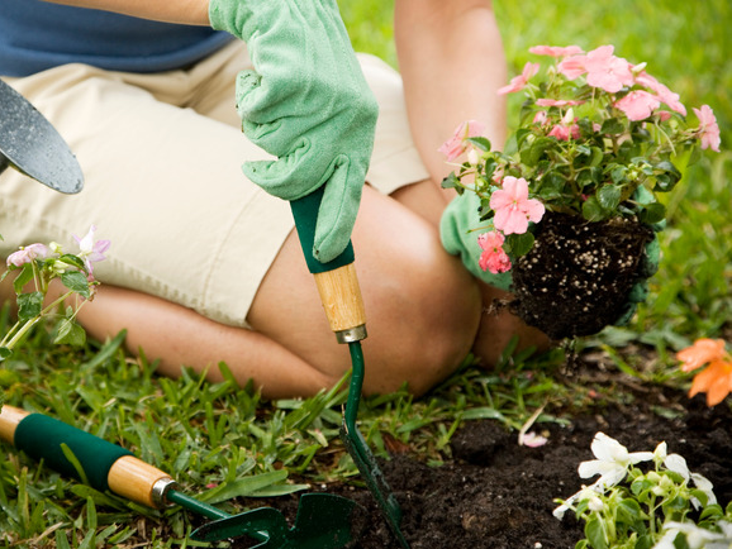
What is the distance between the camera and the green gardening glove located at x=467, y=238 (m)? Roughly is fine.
1.12 metres.
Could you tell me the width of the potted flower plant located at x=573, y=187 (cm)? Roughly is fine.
20 centimetres.
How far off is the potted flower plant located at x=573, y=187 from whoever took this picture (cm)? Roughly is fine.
102 centimetres.
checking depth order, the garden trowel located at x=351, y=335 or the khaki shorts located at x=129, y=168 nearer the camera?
The garden trowel.
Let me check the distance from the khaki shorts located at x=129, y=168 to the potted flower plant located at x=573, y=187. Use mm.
376 millimetres.
